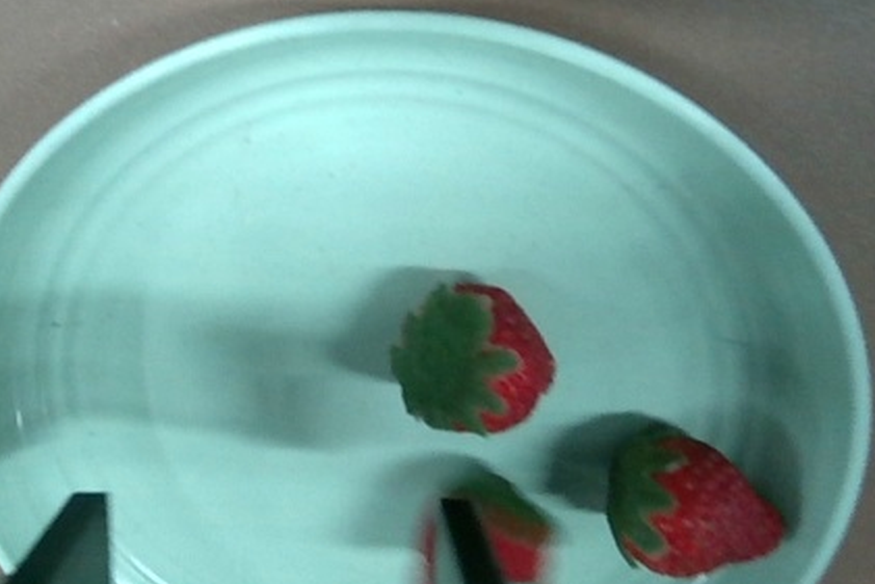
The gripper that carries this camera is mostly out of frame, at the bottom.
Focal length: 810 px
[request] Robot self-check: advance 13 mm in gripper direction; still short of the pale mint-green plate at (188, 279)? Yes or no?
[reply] Yes.
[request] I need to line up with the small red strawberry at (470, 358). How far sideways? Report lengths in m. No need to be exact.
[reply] 0.04 m to the right, approximately.
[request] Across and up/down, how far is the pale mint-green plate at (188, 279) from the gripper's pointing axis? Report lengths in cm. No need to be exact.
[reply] It's 2 cm to the left and 6 cm up.
